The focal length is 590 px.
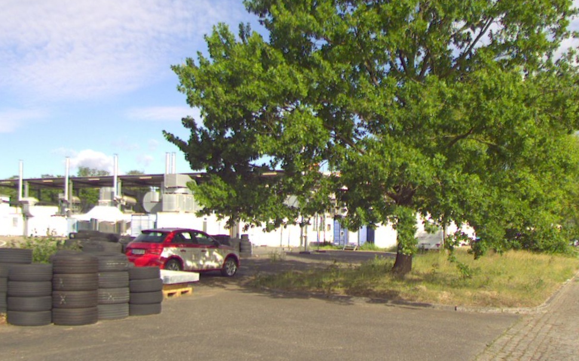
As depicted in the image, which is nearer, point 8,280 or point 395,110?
point 8,280

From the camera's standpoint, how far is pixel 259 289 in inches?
572

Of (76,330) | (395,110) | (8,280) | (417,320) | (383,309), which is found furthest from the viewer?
(395,110)

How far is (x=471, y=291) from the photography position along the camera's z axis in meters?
13.0

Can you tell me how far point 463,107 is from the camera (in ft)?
40.6

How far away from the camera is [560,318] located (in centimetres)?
1117

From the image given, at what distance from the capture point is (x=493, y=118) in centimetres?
1109

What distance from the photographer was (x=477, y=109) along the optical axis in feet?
37.5

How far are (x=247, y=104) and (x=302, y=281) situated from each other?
4709 mm

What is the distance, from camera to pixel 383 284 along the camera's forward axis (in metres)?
14.1

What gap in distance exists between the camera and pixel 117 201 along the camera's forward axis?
65803 millimetres

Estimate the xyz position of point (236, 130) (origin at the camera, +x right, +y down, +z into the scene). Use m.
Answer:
(-1.29, -1.14, 14.50)

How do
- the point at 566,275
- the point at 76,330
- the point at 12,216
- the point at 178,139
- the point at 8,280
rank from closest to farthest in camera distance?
the point at 76,330
the point at 8,280
the point at 178,139
the point at 566,275
the point at 12,216

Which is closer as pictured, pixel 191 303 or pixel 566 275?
pixel 191 303

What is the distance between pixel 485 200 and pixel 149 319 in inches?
244

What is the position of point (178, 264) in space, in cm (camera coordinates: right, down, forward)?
(-309, 224, 1641)

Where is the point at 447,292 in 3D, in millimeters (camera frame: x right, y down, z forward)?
(3524, 2390, 13030)

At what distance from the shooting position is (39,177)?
237 ft

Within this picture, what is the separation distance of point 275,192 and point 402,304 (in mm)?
3948

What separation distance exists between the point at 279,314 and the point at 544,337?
4.22 metres

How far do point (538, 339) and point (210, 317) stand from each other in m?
5.10

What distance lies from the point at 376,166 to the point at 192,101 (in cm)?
389
